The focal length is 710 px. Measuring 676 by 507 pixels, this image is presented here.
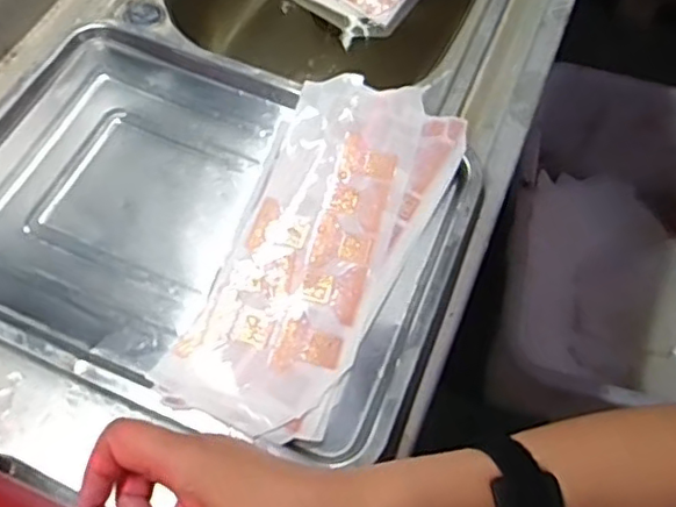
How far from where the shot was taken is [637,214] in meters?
1.326

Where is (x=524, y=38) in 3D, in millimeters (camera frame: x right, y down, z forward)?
(172, -199, 641)

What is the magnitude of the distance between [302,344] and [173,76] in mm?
264

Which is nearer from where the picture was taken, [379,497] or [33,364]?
[379,497]

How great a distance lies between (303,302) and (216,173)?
5.27 inches

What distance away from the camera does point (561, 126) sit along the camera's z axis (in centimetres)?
126.5

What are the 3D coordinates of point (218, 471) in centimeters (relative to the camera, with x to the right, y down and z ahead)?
(-5.4, 9.8, 33.0)

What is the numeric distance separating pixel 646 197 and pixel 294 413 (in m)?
1.095

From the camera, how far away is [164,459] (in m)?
0.338

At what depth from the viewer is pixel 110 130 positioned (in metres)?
0.572

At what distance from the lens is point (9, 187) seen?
0.550m

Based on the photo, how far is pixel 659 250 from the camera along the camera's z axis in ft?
4.326

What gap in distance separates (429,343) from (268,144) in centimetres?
20.7

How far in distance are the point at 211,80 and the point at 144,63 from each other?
0.198 ft

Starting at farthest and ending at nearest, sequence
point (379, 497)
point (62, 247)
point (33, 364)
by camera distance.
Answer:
point (62, 247) → point (33, 364) → point (379, 497)

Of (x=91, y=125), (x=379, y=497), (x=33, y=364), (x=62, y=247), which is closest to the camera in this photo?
(x=379, y=497)

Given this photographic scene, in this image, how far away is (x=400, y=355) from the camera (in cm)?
48.3

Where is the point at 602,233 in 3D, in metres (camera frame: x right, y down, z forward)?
(0.475, -0.039, 1.284)

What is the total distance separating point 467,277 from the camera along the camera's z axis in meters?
0.522

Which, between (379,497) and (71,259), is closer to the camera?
(379,497)

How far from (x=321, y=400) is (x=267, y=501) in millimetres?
155

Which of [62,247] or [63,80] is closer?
[62,247]

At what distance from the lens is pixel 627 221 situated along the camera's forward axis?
1315mm
